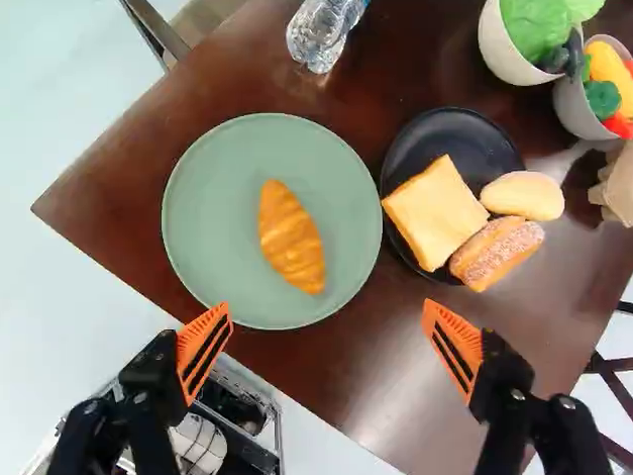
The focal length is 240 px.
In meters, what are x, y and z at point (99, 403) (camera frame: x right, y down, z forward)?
(-0.095, 0.072, 0.103)

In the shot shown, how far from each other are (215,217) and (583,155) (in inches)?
24.35

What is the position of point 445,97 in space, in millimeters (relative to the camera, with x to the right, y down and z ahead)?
(191, -206, 356)

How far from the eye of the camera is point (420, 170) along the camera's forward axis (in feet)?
1.107

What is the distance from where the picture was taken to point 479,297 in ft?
1.171

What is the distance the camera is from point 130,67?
90.5 centimetres

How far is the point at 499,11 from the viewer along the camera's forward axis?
0.997 feet

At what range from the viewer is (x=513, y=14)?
0.302 m

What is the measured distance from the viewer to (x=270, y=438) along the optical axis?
0.906m

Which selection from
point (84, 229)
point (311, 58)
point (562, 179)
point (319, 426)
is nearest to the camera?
point (84, 229)

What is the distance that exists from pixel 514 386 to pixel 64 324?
1.241 m

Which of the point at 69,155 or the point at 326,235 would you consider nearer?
the point at 326,235

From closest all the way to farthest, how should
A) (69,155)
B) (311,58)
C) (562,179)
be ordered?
(311,58), (562,179), (69,155)

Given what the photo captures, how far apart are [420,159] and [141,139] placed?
0.345 metres

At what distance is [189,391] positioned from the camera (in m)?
0.124

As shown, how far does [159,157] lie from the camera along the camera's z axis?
28.2cm

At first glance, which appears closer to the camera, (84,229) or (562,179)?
(84,229)

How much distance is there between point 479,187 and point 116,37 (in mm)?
1281

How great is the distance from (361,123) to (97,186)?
319 mm

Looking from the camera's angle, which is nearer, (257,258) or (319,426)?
(257,258)

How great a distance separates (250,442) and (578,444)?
86.0 cm

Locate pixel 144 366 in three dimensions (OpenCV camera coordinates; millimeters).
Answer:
(-76, 58, 107)

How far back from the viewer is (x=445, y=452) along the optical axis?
33.5 centimetres
